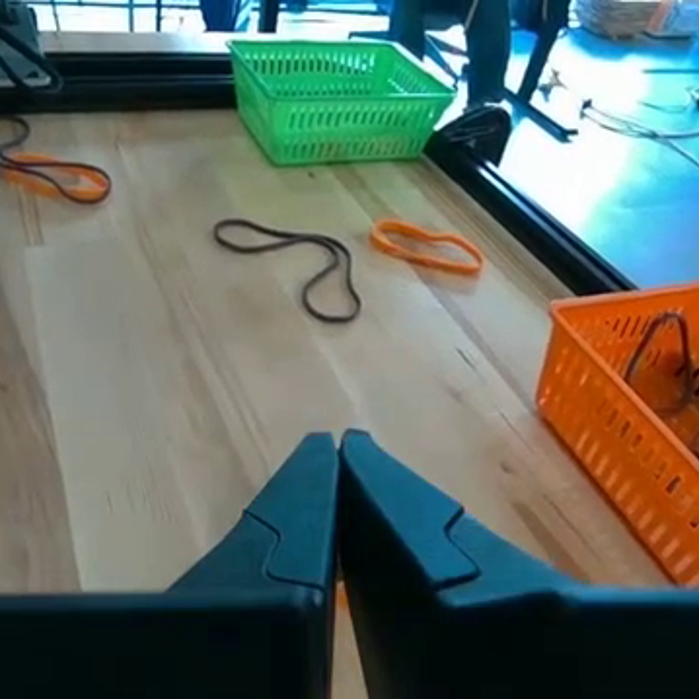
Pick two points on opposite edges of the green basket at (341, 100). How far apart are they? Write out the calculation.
Actual span ≈ 16.0 cm
Edges: (238, 103), (450, 103)
Span in the image = 450 - 238 = 212 px
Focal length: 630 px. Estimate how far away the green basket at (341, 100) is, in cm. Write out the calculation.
Depth = focal length * actual span / span in the image = 630 * 16.0 / 212 = 47.5 cm
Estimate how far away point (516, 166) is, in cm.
254.6
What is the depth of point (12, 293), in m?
0.327
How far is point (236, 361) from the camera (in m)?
0.314
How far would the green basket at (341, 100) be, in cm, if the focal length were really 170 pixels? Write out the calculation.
Depth = focal length * actual span / span in the image = 170 * 16.0 / 212 = 12.8 cm
